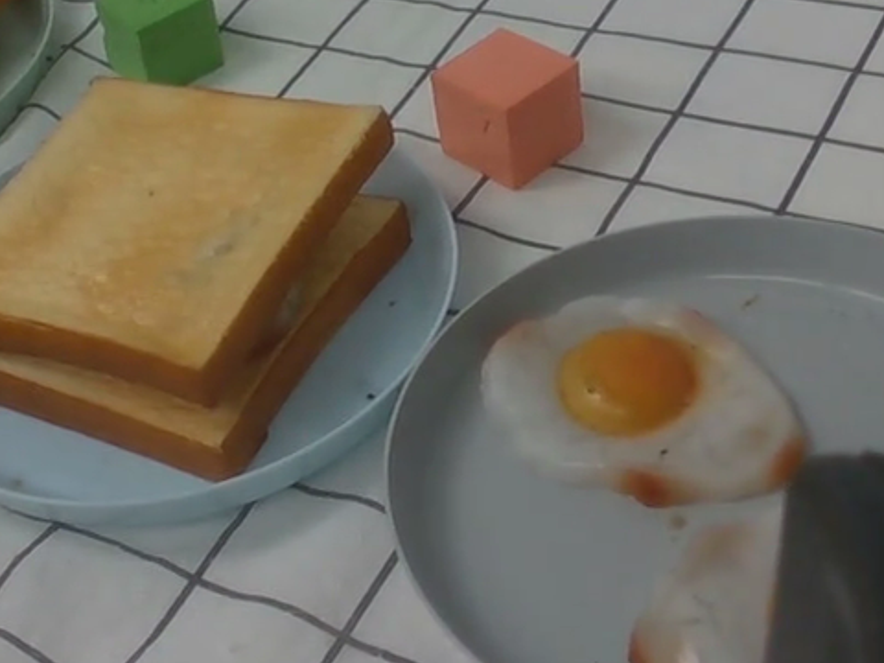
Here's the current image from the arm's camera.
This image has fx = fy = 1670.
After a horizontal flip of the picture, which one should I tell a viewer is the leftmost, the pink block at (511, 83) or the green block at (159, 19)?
the pink block

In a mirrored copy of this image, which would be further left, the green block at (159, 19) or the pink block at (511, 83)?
the pink block

